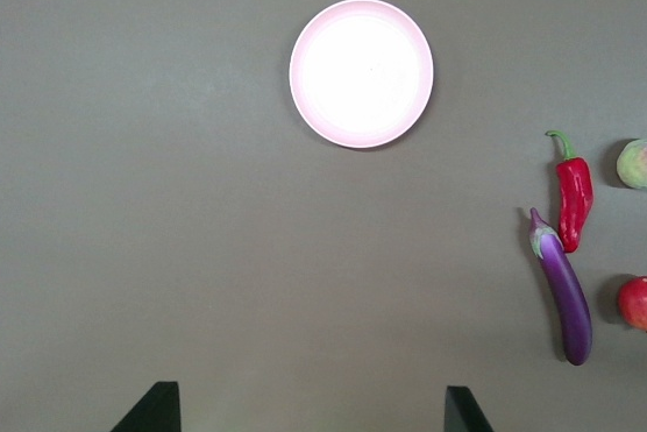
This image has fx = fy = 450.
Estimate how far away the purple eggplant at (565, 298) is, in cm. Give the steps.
Actual size ≈ 22.5 cm
Opposite edges: (542, 220), (585, 360)
Size in pixels = √((585 - 542)² + (360 - 220)²) = 146 px
Distance from the camera = focal length · actual size / size in pixels = 450 · 22.5 / 146 = 69.3 cm
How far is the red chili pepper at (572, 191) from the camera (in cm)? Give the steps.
Actual size ≈ 14.7 cm
Opposite edges: (566, 137), (579, 239)
Size in pixels = √((579 - 566)² + (239 - 137)²) = 103 px
Distance from the camera = focal length · actual size / size in pixels = 450 · 14.7 / 103 = 64.2 cm
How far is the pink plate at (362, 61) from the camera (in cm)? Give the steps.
Actual size ≈ 19.6 cm
Opposite edges: (290, 73), (432, 73)
Size in pixels = 432 - 290 = 142 px
Distance from the camera = focal length · actual size / size in pixels = 450 · 19.6 / 142 = 62.1 cm
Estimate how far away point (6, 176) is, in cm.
68.5
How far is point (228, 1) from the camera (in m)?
0.635
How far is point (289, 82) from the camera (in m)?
0.650
